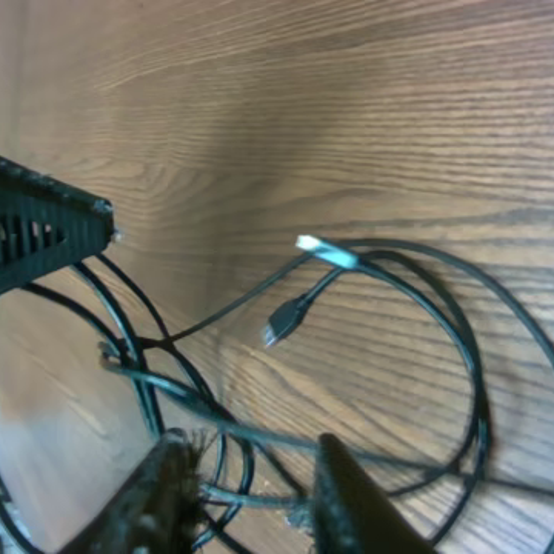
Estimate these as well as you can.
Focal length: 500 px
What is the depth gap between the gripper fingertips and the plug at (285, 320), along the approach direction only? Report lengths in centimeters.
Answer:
21.4 centimeters
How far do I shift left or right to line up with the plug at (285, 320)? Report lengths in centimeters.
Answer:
1.4 centimeters right
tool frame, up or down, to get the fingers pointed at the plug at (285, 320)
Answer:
down
